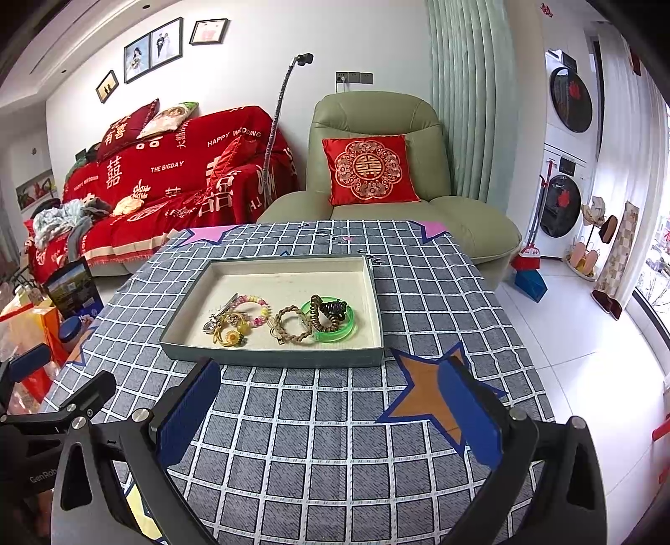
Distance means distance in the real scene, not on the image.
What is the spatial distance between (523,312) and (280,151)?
69.43 inches

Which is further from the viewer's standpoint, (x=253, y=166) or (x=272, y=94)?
(x=272, y=94)

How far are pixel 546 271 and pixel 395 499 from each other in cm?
206.7

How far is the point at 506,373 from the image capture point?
0.860ft

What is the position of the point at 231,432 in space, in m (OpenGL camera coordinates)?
(-0.102, -0.154, -0.227)

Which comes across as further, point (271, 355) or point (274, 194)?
point (274, 194)

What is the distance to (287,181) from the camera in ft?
4.874

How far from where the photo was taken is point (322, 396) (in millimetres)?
267

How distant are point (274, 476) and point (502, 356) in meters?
0.315

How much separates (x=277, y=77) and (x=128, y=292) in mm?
1752

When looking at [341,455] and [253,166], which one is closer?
[341,455]

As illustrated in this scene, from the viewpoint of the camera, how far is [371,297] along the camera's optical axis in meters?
0.379

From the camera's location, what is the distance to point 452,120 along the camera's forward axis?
1130 millimetres

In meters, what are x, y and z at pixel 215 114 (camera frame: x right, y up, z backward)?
(-0.772, 1.178, -1.354)

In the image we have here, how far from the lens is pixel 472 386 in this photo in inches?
3.04

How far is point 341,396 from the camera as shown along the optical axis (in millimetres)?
266

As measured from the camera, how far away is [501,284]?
4.464 feet
